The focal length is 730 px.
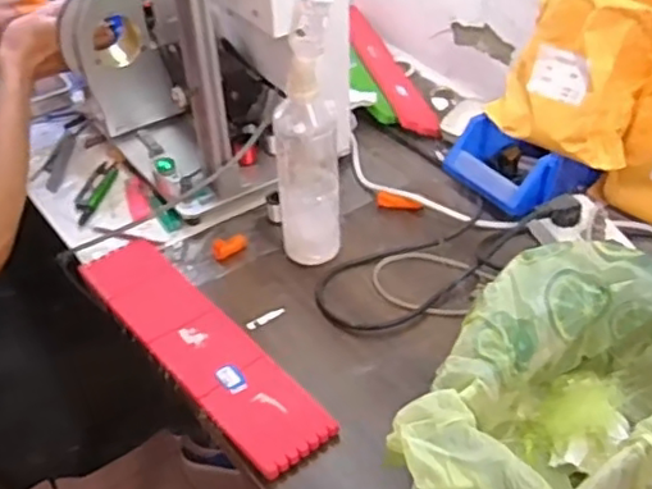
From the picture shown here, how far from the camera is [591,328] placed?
24.02 inches

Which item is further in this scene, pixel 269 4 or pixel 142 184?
pixel 142 184

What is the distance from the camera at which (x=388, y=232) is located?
844 millimetres

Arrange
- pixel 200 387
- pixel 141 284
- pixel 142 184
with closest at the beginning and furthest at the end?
pixel 200 387, pixel 141 284, pixel 142 184

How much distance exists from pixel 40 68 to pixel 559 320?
2.244 ft

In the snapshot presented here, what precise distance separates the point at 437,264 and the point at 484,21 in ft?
1.246

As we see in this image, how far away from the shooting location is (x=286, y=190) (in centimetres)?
76.7

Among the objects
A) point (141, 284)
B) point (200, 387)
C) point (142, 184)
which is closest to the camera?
point (200, 387)

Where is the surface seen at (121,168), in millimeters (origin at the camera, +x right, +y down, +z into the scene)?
(-259, -92, 953)

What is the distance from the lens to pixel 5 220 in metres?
0.799

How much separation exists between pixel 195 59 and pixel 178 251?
0.672ft

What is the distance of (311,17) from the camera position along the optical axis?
26.20 inches

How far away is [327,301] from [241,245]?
133 millimetres

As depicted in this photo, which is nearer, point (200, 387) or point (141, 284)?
point (200, 387)

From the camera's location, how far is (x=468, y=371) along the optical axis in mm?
559

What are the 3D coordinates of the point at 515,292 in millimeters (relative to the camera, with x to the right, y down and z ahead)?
(157, 41, 596)

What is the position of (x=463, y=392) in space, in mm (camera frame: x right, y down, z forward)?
(105, 114, 543)

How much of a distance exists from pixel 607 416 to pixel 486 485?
0.503 ft

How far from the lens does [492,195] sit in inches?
32.75

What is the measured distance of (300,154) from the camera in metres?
0.761

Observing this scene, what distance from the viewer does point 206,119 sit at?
818 mm

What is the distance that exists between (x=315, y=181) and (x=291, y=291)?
11.8 cm
